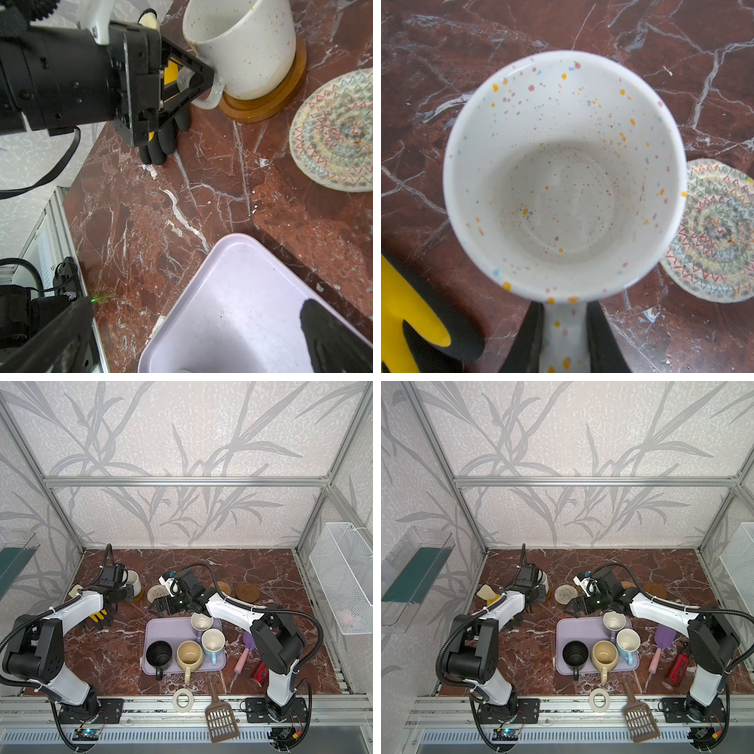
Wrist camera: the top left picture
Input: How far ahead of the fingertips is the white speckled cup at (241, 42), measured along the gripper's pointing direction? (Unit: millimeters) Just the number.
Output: 142
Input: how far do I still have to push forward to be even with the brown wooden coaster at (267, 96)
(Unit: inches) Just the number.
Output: 7.5
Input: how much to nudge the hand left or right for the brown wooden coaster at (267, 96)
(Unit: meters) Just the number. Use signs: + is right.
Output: 0.086
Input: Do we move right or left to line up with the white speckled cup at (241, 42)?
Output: right
